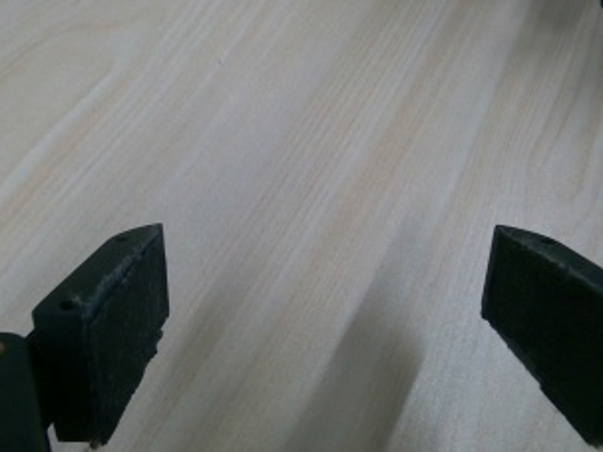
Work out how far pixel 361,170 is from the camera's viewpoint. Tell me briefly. It's roughly 14.1 cm from the lens.
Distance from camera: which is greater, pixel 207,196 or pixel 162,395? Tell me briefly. Looks like pixel 207,196.
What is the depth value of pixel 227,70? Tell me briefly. It's about 15.2 cm away.
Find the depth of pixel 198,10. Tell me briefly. Its depth is about 16.2 cm.
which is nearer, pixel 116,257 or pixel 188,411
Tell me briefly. Closer: pixel 116,257
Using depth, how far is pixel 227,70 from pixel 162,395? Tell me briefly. Close to 10.8 cm.
